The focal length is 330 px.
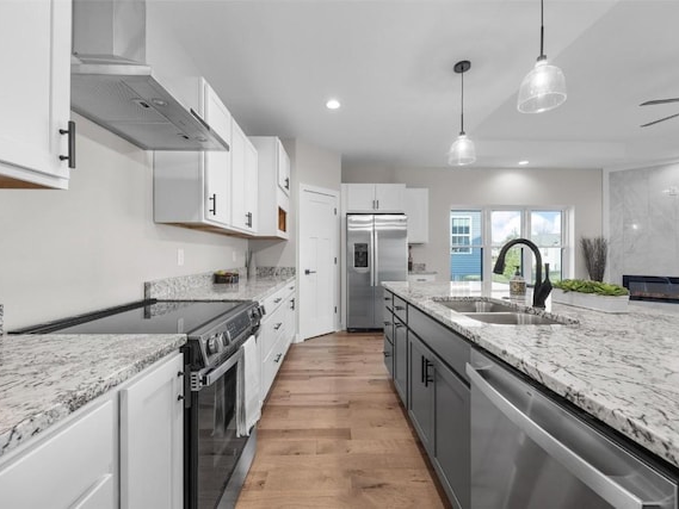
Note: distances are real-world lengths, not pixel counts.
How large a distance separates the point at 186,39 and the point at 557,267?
21.9ft

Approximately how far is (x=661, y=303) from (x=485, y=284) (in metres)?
4.75

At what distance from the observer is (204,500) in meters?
1.13

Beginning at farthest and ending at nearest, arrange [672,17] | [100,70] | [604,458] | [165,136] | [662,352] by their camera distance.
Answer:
[672,17] > [165,136] > [100,70] > [662,352] > [604,458]

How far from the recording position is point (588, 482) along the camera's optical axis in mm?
593

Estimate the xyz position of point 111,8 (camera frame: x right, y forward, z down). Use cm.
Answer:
(-91, 130, -98)

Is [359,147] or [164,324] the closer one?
[164,324]

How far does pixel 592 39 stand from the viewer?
2.48m

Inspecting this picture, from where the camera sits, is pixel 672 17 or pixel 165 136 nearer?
pixel 165 136

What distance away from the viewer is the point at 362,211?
512 cm

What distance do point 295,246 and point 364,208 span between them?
4.74 ft

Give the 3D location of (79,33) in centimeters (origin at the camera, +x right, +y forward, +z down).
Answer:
(-105, 131, -89)

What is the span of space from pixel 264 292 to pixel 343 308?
2.90m

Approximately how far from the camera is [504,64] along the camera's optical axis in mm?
2650

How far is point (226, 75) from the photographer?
9.21 ft

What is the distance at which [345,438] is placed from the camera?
203 centimetres

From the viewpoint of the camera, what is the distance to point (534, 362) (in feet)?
2.53

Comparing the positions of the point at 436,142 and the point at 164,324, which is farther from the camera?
the point at 436,142

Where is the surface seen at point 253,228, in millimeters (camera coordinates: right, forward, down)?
(-843, 3190, -257)

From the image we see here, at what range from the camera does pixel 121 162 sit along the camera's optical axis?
1.70 meters

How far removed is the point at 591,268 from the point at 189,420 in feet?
22.7

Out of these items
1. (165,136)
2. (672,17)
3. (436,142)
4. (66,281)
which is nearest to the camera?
(66,281)

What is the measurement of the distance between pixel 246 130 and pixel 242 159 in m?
1.47
